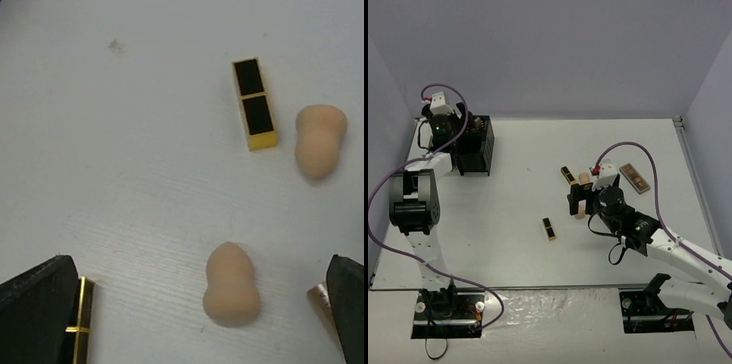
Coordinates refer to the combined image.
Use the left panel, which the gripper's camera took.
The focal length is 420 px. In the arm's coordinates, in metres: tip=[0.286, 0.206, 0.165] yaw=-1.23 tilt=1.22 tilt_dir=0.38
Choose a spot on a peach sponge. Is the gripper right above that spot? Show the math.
Peach sponge: at (231, 285)
Spot straight below the gripper: (227, 311)
Offset right in the picture ≈ 0.003 m
Offset up in the picture ≈ 0.016 m
Picture right, in the arm's axes = (cos(yaw), sin(yaw)) = (cos(-1.23), sin(-1.23)) = (0.334, -0.942)
Picture up, in the arm's axes = (-sin(yaw), cos(yaw)) = (0.942, 0.334)
Move = offset right × picture right + offset up × picture up = 0.003 × (0.334, -0.942) + 0.016 × (0.942, 0.334) = (0.016, 0.003) m
Goal = tip + move = (0.286, 0.206) + (0.016, 0.003) = (0.302, 0.209) m
Distance to move = √(0.016² + 0.003²) = 0.016 m
Lined up (within 0.02 m)? 0.016 < 0.02, so yes
